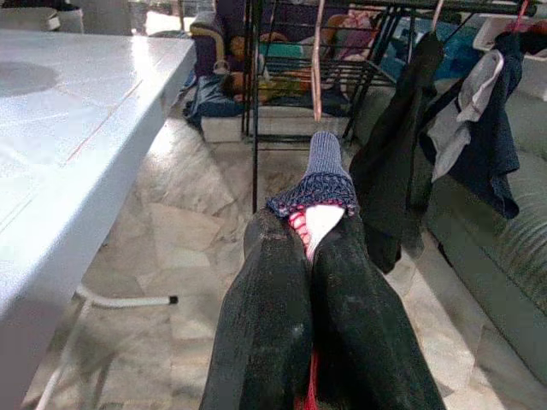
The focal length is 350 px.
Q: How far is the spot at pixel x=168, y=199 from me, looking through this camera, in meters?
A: About 1.391 m from the camera.
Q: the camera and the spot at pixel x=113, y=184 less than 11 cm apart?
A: Nope
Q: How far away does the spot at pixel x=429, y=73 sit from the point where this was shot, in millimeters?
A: 658 mm, roughly.
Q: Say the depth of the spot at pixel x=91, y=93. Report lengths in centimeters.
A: I'd say 40.1 cm.
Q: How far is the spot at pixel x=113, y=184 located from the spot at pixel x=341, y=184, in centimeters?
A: About 23.1 cm, straight-line.
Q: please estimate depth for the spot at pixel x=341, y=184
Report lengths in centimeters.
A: It's 8.5 cm away.
